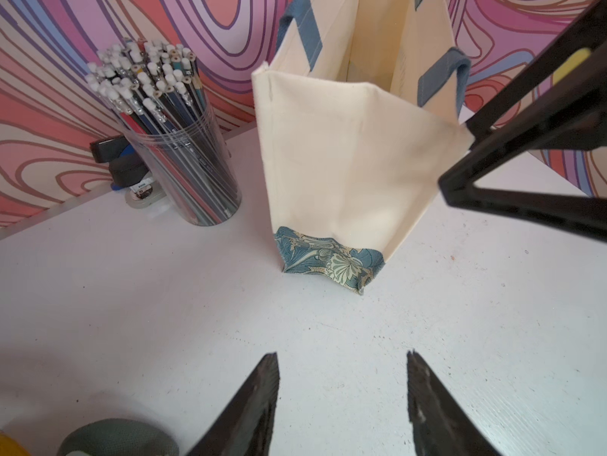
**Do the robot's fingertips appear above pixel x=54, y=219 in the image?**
no

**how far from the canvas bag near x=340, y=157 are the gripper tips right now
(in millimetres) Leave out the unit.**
122

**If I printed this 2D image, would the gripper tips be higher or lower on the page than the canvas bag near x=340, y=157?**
lower

